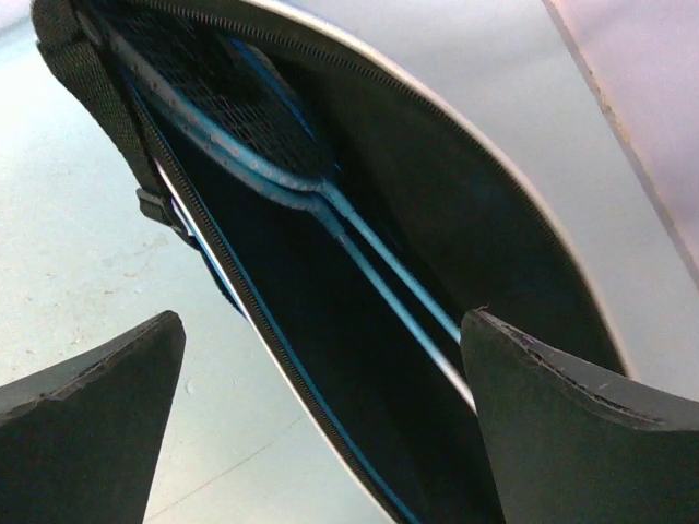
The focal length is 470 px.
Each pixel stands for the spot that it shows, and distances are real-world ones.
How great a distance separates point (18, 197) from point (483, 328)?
336mm

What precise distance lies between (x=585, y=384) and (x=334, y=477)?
292 millimetres

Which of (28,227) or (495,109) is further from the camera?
(495,109)

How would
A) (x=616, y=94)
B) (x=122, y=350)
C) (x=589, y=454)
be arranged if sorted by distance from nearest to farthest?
(x=589, y=454)
(x=122, y=350)
(x=616, y=94)

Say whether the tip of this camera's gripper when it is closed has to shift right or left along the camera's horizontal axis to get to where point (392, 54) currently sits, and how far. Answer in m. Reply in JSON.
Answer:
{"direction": "right", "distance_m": 0.048}

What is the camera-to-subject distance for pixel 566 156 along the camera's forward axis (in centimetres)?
46.1

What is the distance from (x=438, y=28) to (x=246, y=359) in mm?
350

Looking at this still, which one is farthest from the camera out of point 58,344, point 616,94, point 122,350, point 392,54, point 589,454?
point 616,94

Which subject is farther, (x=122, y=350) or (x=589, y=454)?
(x=122, y=350)

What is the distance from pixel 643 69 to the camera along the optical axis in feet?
1.496

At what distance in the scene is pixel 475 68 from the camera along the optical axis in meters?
0.451

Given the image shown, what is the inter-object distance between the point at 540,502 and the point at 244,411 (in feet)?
0.879

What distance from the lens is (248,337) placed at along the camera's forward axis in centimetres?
34.4

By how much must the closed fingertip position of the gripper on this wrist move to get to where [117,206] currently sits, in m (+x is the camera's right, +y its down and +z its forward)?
(-0.161, -0.059, 0.186)

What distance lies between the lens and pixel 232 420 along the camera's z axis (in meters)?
0.329

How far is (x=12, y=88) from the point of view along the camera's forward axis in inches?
13.00

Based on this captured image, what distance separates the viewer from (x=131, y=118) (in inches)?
6.44

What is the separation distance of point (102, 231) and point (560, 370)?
12.78 inches

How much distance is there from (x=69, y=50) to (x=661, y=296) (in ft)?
1.656

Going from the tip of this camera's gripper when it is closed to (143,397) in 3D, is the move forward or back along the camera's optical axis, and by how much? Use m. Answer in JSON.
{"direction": "back", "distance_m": 0.036}

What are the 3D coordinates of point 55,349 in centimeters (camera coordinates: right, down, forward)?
(-20.0, 6.0, 30.6)

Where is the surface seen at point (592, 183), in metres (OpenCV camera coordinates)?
(0.232, -0.075, 0.462)

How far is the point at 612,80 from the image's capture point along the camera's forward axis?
0.486m

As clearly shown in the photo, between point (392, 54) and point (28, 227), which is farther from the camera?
point (392, 54)

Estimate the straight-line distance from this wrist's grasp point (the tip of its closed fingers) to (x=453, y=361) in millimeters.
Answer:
112

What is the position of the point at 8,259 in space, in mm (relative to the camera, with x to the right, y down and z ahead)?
(-236, -2, 308)

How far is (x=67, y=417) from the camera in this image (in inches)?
3.13
